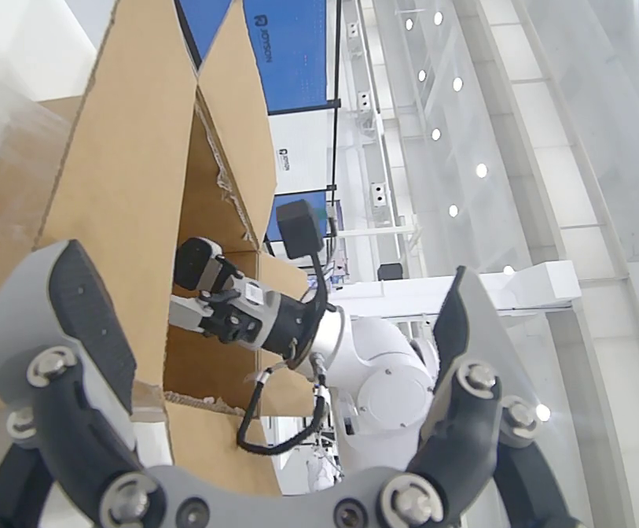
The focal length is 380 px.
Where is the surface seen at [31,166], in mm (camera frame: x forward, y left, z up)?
(262, 226, 77)

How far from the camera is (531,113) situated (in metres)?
6.404

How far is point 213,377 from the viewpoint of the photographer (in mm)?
494

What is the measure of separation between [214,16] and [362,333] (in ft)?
8.939

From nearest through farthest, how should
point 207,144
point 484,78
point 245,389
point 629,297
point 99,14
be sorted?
point 207,144
point 245,389
point 99,14
point 629,297
point 484,78

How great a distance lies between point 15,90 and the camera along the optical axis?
0.278 metres

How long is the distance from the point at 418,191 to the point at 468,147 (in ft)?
3.945

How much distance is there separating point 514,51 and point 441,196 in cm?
275.6

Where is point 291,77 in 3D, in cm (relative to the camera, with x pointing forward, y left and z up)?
(289.2, 21.6, 146.9)

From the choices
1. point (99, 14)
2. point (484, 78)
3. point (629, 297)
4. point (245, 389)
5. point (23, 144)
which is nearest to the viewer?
point (23, 144)

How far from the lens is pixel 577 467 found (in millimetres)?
5723

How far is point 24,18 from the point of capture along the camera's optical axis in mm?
289

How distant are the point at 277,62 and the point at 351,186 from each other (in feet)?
15.275

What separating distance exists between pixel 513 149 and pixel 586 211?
5.289ft

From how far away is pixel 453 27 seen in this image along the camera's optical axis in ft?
24.684

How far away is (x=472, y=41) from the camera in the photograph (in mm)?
7412

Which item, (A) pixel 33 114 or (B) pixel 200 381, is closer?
(A) pixel 33 114

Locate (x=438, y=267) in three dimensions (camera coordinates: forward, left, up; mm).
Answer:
(7493, -2249, -54)

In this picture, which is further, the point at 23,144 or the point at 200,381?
the point at 200,381

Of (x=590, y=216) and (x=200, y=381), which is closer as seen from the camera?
(x=200, y=381)

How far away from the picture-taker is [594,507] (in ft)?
18.087

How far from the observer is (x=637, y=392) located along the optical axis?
5282 millimetres

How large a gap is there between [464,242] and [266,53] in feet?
19.561
